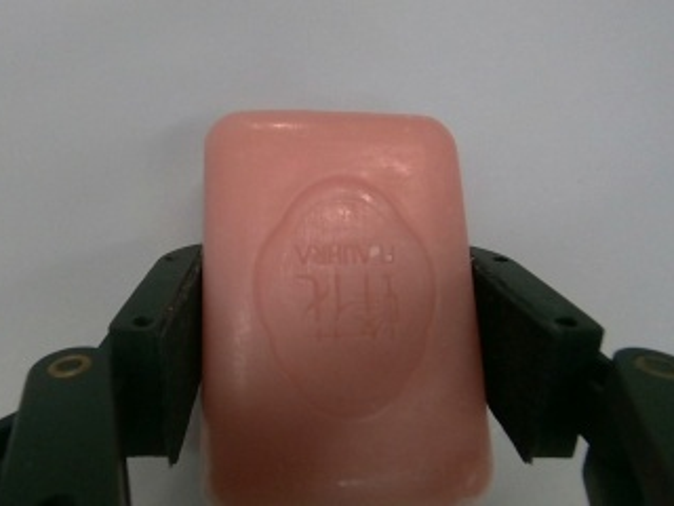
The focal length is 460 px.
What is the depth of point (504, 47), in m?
0.13
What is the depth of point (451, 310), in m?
0.08
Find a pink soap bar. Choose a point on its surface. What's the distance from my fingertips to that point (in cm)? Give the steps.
Where the fingertips would meet: pixel (321, 283), depth ≈ 11.4 cm
Pink soap bar: pixel (342, 391), depth ≈ 7.8 cm
Forward = object depth − fingertip depth = 7.8 − 11.4 = -3.6 cm
Right of the fingertips ≈ 0.1 cm
Down from the fingertips ≈ 1.6 cm
Distance = √(forward² + right² + down²) = √((-3.6)² + 0.1² + 1.6²) = 3.9 cm
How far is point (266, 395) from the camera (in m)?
0.08
